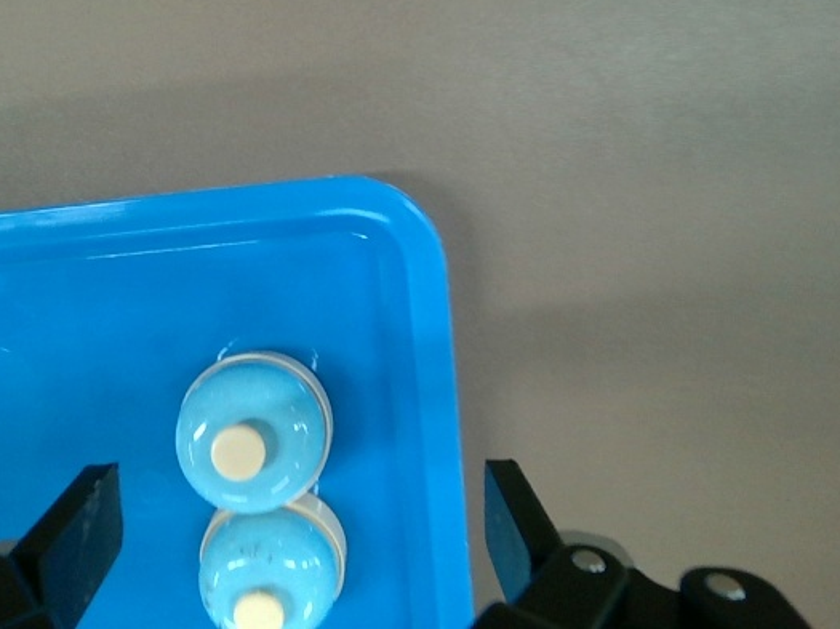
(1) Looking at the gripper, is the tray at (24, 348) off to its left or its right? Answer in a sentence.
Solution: I'd say left.
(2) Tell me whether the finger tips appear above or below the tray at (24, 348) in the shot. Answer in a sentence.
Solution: The finger tips appear below the tray at (24, 348) in the shot.
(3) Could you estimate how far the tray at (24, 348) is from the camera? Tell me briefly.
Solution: Close to 27.3 centimeters.
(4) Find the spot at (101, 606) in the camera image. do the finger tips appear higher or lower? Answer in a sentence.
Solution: The finger tips are higher in the camera image.
